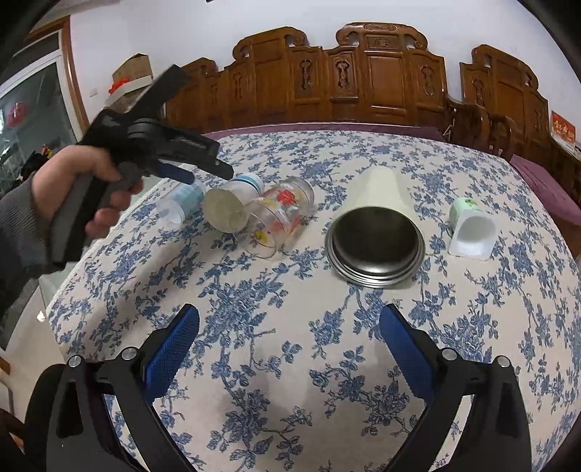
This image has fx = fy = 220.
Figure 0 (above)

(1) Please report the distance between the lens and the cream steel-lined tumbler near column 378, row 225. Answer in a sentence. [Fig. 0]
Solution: Relative to the camera, the cream steel-lined tumbler near column 378, row 225 sits at a depth of 207 millimetres.
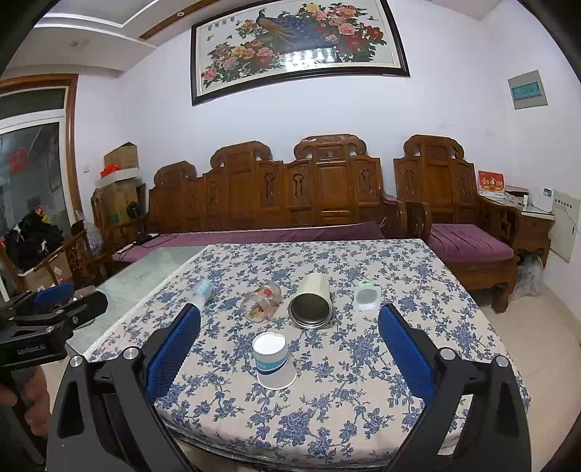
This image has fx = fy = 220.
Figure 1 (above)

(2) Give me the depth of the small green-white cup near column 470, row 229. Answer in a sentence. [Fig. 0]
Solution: From the look of it, the small green-white cup near column 470, row 229 is 196 millimetres from the camera.
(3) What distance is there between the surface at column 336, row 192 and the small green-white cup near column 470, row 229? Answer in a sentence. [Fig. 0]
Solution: The distance separating the surface at column 336, row 192 and the small green-white cup near column 470, row 229 is roughly 213 millimetres.
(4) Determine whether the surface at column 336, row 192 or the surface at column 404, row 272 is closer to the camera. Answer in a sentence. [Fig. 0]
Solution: Comparing the surface at column 336, row 192 with the surface at column 404, row 272, the nearer to the camera is the surface at column 404, row 272.
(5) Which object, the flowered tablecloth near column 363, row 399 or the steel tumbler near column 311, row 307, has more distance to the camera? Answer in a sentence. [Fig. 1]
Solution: Of the flowered tablecloth near column 363, row 399 and the steel tumbler near column 311, row 307, the one sitting further away is the steel tumbler.
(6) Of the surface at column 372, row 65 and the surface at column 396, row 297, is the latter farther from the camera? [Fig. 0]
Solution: no
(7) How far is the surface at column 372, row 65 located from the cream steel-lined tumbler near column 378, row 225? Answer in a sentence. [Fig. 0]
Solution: The distance separating the surface at column 372, row 65 and the cream steel-lined tumbler near column 378, row 225 is roughly 1241 millimetres.
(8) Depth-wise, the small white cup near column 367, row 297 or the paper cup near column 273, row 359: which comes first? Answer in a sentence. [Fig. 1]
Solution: Looking at the small white cup near column 367, row 297 and the paper cup near column 273, row 359, the camera sits closer to the paper cup.
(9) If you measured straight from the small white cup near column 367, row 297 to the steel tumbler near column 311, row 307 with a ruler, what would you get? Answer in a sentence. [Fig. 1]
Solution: The distance from the small white cup near column 367, row 297 to the steel tumbler near column 311, row 307 is 132 millimetres.
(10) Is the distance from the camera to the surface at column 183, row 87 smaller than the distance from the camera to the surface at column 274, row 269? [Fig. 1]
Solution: no
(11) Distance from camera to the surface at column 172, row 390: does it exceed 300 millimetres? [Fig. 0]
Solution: no
